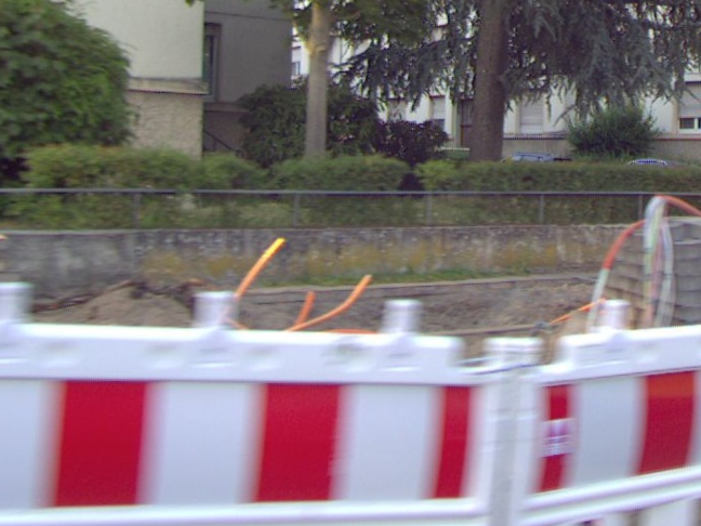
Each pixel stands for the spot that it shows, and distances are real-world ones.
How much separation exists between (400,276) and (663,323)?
4.39 m

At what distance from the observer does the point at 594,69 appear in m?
16.4

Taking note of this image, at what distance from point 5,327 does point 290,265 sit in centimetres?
326

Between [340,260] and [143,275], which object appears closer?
[143,275]

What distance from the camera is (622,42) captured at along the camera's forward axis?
15.6 metres

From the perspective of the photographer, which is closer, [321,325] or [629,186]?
[321,325]

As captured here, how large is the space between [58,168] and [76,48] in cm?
195

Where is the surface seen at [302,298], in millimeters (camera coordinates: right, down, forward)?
(-374, 268, 8955)

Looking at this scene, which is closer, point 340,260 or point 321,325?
point 321,325

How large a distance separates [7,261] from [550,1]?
30.1 feet

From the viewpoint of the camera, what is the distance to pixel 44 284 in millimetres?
8501

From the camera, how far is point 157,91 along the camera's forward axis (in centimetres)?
1638

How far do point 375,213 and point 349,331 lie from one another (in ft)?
4.85

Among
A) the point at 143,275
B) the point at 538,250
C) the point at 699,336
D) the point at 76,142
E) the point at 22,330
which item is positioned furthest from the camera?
the point at 538,250

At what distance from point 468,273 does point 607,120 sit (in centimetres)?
2518

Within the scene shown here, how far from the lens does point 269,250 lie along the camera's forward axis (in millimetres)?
9873

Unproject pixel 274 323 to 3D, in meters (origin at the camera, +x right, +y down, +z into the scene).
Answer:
(-0.63, 0.47, 9.22)

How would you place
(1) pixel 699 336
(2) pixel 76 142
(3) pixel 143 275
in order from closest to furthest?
(1) pixel 699 336 → (3) pixel 143 275 → (2) pixel 76 142

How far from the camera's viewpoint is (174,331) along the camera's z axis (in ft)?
23.3

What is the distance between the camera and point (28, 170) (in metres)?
9.07

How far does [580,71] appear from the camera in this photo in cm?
1556

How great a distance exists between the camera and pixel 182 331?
7.10 meters

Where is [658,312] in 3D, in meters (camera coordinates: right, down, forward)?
(1.71, 0.26, 5.82)
